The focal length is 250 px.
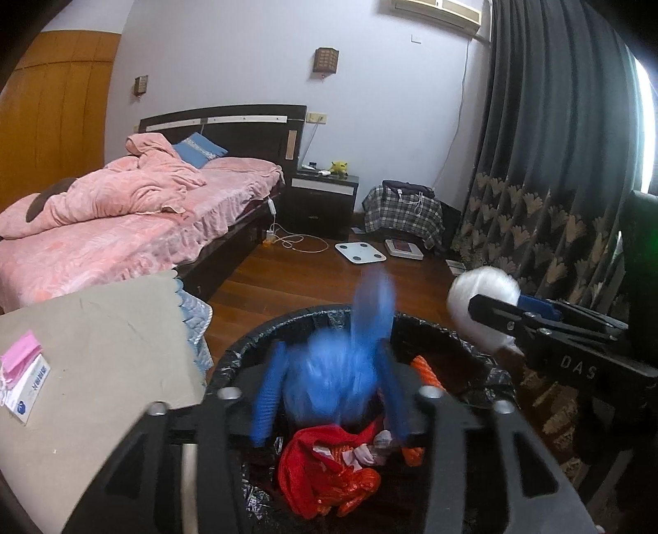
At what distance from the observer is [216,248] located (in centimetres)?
105.7

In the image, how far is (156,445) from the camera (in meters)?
0.05

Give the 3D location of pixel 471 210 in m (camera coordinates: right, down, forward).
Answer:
(1.082, -0.530, 1.661)

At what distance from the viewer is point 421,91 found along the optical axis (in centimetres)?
156.3

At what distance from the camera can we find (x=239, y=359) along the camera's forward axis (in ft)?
0.81

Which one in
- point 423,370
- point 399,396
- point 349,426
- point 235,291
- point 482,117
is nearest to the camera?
point 399,396

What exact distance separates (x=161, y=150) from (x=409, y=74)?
1973 mm

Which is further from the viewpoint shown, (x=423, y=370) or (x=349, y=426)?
(x=349, y=426)

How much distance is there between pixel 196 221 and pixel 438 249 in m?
1.77

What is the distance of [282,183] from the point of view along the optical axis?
6.096 feet

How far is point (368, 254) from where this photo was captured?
5.751 ft

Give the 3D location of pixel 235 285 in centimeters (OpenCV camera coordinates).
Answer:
(-48.0, 2.8, 123.5)

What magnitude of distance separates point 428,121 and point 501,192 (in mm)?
919

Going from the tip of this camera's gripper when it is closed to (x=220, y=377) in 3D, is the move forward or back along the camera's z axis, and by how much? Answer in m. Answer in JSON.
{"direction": "forward", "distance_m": 0.088}

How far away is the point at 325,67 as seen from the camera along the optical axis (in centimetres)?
151.2

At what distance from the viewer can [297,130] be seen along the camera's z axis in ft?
5.94

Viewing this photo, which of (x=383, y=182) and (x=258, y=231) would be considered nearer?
(x=258, y=231)

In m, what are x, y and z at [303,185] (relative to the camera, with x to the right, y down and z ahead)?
(-0.189, -0.685, 1.729)

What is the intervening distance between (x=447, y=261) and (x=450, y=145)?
1.01 meters

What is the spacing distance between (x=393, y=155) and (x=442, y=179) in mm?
475

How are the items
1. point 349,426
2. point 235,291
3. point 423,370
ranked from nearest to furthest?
point 423,370
point 349,426
point 235,291

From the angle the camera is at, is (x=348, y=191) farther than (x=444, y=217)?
No

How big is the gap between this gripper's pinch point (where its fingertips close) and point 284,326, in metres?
0.19

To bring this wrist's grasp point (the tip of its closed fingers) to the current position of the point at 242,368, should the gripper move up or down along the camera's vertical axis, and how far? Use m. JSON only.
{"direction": "down", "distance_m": 0.058}

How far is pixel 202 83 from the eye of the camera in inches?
64.26

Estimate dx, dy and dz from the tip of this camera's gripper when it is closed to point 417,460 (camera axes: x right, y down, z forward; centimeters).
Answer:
(10.8, 18.5, 10.6)

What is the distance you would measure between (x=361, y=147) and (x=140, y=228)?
69.19 inches
